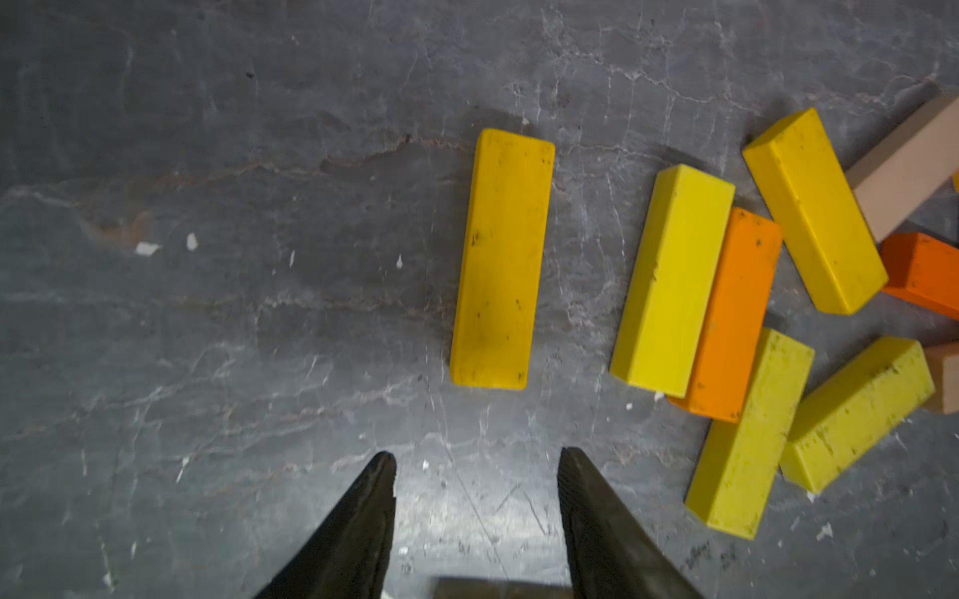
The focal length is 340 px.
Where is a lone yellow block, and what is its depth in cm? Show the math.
Position in the image: (500, 259)
Endpoints: (463, 255), (541, 265)
Size in the image = √((541 − 463)² + (265 − 255)²) = 79 px
Actual size ≈ 3.0 cm
Depth = focal length × actual size / size in the image = 340 × 3.0 / 79 = 12.9 cm
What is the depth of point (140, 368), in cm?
11.9
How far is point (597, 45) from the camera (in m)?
0.145
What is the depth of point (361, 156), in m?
0.130
